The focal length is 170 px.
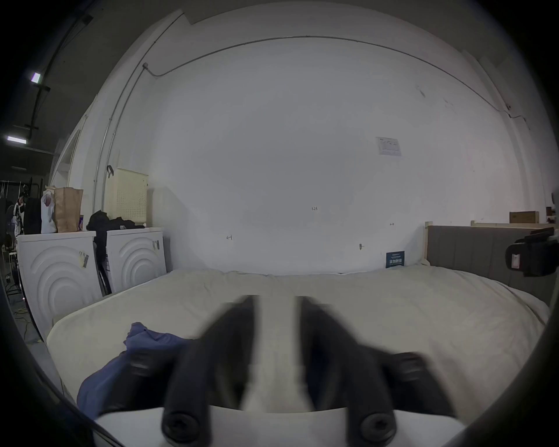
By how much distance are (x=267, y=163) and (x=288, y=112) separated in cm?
49.0

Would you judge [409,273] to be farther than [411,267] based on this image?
No

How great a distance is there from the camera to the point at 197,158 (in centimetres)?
126.7

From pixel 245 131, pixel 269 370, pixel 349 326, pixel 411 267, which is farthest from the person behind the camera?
pixel 245 131

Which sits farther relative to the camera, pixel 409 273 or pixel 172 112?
pixel 172 112

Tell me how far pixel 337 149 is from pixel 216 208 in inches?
41.02

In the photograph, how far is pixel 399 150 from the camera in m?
1.061

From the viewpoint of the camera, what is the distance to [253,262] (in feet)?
3.951

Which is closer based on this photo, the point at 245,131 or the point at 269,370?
the point at 269,370

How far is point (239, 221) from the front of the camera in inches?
48.02

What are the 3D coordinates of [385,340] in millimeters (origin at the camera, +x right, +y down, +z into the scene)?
(314, 345, 346)

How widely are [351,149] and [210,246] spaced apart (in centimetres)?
134.9

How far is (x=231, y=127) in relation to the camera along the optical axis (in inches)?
48.28

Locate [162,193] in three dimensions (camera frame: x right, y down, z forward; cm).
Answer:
(-111.8, -29.9, 132.0)

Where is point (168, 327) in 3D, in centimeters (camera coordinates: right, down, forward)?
(-38.1, 35.5, 41.3)

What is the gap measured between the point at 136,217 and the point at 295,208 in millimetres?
1356

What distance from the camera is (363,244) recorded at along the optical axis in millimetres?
1110

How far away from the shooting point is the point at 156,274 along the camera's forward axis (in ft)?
3.452

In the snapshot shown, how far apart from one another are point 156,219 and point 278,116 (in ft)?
4.803

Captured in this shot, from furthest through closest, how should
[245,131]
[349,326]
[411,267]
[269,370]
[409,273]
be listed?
[245,131] → [411,267] → [409,273] → [349,326] → [269,370]

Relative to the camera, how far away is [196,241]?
4.162ft

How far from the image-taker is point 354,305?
59.7 cm

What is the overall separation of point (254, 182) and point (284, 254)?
1.893ft
